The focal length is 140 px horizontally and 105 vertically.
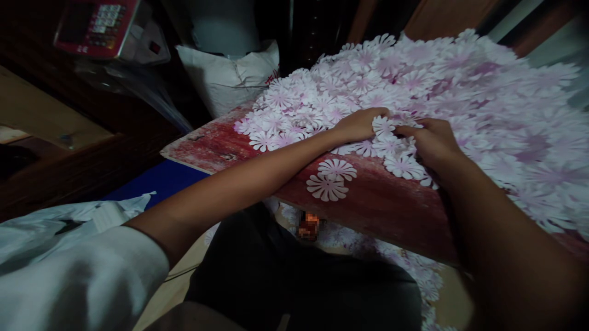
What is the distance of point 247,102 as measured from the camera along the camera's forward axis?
1.273ft

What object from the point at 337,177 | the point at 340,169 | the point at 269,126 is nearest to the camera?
the point at 337,177

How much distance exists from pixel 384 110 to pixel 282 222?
0.593m

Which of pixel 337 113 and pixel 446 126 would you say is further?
pixel 337 113

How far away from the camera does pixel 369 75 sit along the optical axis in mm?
287

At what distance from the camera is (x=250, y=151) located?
259 mm

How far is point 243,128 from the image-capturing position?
11.46 inches

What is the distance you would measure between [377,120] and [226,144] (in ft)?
0.883

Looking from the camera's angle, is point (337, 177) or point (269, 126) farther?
point (269, 126)

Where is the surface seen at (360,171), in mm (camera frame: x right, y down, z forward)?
(120, 13, 237)

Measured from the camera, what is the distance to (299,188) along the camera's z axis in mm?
209

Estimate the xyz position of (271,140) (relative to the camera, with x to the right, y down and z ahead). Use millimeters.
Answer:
(-31, -62, 274)

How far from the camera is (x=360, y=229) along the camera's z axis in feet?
0.574

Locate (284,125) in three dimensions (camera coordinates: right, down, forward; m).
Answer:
(-0.007, -0.104, 0.287)

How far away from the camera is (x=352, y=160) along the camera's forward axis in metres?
0.253

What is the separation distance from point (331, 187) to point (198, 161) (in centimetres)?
22.0

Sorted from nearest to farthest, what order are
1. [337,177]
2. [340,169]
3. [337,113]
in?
[337,177], [340,169], [337,113]

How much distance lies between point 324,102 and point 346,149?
15.4 centimetres

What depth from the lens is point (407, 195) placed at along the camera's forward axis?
8.22 inches

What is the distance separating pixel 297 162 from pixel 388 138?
0.603 feet

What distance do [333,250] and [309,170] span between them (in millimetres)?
522

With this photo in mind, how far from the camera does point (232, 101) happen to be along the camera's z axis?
18.60 inches

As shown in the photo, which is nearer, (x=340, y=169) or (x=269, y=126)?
(x=340, y=169)
